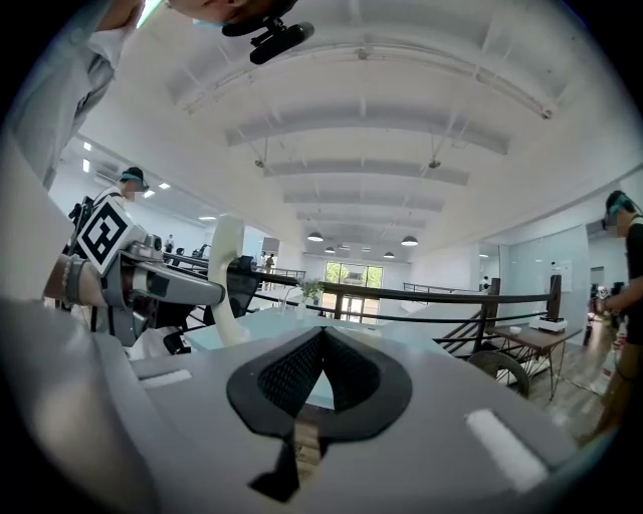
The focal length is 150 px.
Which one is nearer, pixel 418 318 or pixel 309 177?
pixel 418 318

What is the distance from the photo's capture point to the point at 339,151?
3048 millimetres

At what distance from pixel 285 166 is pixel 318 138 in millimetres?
1414

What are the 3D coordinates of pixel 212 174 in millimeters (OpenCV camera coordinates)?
(-2744, -1972, 3019)

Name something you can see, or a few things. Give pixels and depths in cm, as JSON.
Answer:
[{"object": "handset", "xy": [217, 288], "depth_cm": 15.0}]

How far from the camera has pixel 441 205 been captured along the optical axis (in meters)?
4.147

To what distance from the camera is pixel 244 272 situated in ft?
4.030

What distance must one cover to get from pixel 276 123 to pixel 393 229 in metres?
5.426

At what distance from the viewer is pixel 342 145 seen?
2.834 metres

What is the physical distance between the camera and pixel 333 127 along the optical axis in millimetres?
2225

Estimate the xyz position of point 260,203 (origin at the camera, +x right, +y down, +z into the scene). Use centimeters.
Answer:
(-205.5, -165.8, 466.2)

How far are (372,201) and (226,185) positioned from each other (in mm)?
4426

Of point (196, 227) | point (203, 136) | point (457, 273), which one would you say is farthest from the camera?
point (196, 227)

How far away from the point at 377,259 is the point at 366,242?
967 millimetres

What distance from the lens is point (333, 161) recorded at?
3.449 metres

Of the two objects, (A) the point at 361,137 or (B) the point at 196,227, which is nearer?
(A) the point at 361,137

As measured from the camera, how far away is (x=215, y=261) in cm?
16.2

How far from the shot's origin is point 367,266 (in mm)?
6942
